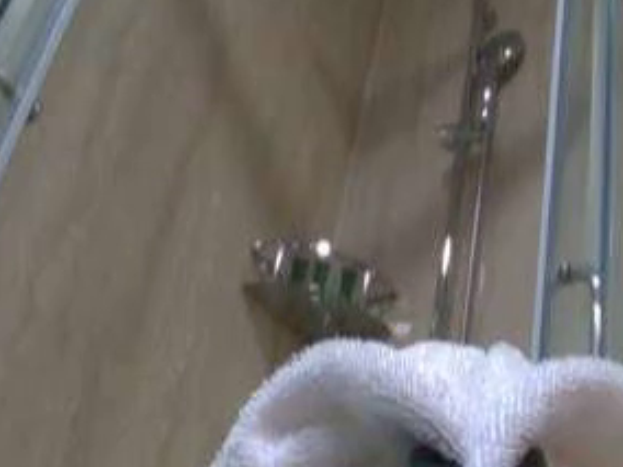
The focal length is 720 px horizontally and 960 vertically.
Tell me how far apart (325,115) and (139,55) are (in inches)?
18.64

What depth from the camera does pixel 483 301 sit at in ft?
4.265

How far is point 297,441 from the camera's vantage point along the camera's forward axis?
217 millimetres

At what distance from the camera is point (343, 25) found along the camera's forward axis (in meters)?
1.789

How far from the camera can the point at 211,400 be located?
136.2 centimetres

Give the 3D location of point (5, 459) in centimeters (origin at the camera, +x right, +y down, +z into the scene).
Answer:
(-42.4, 24.0, 110.4)

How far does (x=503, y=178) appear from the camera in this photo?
1.383 m

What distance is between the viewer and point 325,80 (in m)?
1.712

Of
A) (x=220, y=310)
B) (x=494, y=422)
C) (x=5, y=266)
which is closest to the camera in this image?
(x=494, y=422)

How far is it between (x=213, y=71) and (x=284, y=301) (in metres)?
0.371

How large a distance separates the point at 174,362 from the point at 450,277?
0.517 m

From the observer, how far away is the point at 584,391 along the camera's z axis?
19.1 centimetres

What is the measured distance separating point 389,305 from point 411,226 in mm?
140

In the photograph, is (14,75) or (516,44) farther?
(516,44)

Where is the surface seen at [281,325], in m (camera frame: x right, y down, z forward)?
(-0.055, 0.141, 1.509)

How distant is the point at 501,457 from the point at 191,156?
126.4cm

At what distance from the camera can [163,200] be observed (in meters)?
1.355

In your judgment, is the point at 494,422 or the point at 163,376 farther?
the point at 163,376

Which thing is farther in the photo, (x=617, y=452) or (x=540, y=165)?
(x=540, y=165)

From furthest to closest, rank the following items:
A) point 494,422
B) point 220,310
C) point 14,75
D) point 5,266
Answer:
point 220,310, point 5,266, point 14,75, point 494,422

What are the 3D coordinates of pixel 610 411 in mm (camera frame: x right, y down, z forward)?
(84, 37, 190)

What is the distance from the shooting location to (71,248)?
122.3 cm

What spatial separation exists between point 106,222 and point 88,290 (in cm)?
9.3
